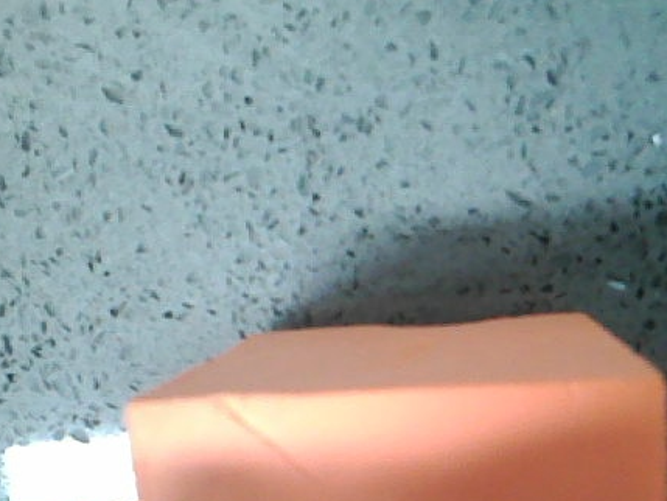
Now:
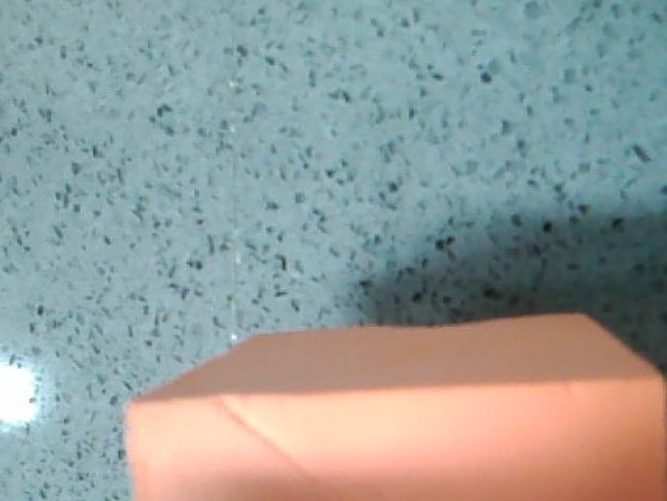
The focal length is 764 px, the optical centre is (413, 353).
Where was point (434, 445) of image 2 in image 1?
moved
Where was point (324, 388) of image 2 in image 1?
moved
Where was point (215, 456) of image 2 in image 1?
moved
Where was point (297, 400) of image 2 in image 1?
moved
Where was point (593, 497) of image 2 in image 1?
moved
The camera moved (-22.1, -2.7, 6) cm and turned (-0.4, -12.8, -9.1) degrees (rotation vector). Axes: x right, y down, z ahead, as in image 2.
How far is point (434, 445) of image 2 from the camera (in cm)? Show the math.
Same point in image 1: it moved, so can't triangulate
Depth by eye: about 8.1 cm
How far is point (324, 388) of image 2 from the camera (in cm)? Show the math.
Same point in image 1: it moved, so can't triangulate
Depth by eye: about 8.3 cm
